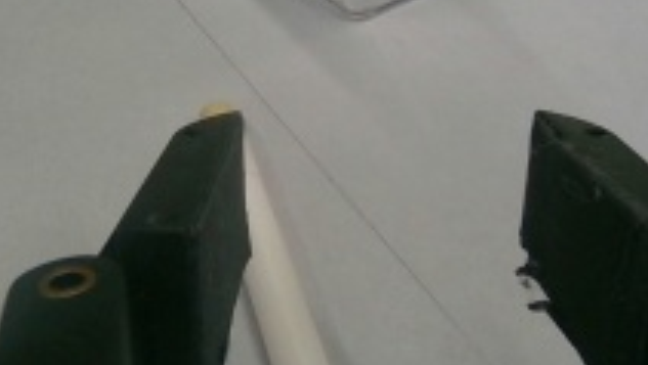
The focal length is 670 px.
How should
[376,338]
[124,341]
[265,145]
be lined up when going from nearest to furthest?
[124,341], [376,338], [265,145]

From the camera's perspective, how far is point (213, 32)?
0.228 metres

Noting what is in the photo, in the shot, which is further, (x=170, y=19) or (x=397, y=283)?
(x=170, y=19)

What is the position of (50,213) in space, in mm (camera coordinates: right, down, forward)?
(-76, 8, 187)

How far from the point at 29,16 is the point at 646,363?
0.223 m

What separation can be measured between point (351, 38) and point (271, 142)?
0.053 metres

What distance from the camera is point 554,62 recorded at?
226 mm

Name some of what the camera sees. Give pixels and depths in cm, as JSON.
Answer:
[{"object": "white stick", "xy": [293, 314], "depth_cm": 16.3}]

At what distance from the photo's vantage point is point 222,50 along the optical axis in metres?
0.224

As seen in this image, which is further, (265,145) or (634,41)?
(634,41)

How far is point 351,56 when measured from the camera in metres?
0.224

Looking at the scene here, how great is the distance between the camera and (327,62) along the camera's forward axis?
0.222 m

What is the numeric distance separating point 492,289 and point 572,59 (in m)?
0.095

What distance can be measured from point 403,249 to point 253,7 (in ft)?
0.353

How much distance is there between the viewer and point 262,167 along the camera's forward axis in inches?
7.80

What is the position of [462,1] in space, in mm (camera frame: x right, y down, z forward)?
(51, -67, 242)

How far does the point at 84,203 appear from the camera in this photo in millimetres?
189

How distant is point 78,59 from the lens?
0.219 metres
